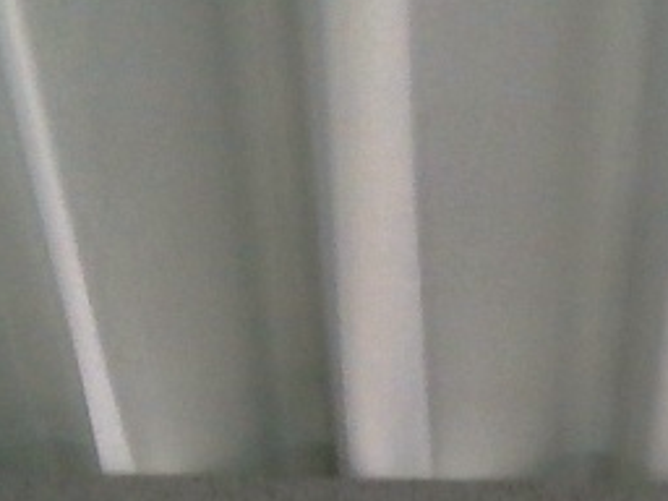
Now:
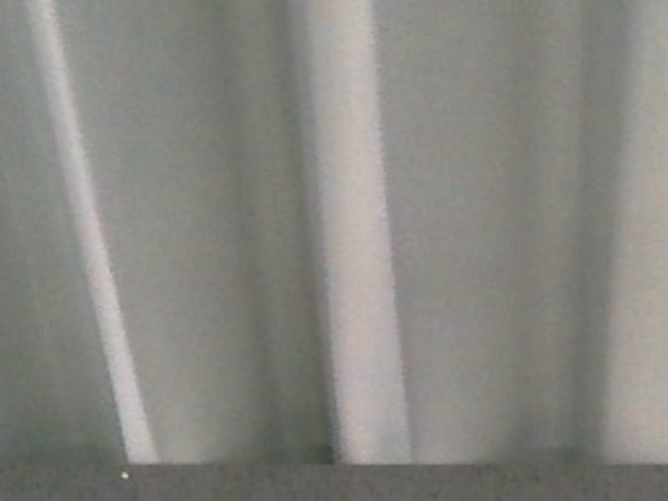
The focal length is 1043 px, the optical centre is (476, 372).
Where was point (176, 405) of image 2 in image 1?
[157, 410]
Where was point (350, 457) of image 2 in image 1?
[360, 470]
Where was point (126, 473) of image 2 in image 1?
[99, 486]
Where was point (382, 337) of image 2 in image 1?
[401, 337]
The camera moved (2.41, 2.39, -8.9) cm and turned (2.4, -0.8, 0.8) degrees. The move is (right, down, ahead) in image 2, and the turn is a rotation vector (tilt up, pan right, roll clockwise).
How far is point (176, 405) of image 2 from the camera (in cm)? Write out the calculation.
Match in image 1: (157, 410)
Lens distortion: small
Without the rotation = (157, 410) rotated by (-2.4, 0.8, -0.8) degrees = (173, 458)
Shift in y = 458 − 405 = 53 px
Pixels from centre = 458 − 372 = 86 px
Depth = (focal length × move down − pixels from centre × move ahead) / shift = (1043 × 2.39 − 86 × (-8.9)) / 53 = (2492.77 − (-765.4)) / 53 = 3258.17 / 53 = 61.5 cm
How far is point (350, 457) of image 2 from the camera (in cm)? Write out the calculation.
Match in image 1: (360, 470)
Lens distortion: small
Without the rotation = (360, 470) rotated by (-2.4, 0.8, -0.8) degrees = (376, 516)
Shift in y = 516 − 457 = 59 px
Pixels from centre = 516 − 372 = 144 px
Depth = (focal length × move down − pixels from centre × move ahead) / shift = (1043 × 2.39 − 144 × (-8.9)) / 59 = (2492.77 − (-1281.6)) / 59 = 3774.37 / 59 = 64.0 cm
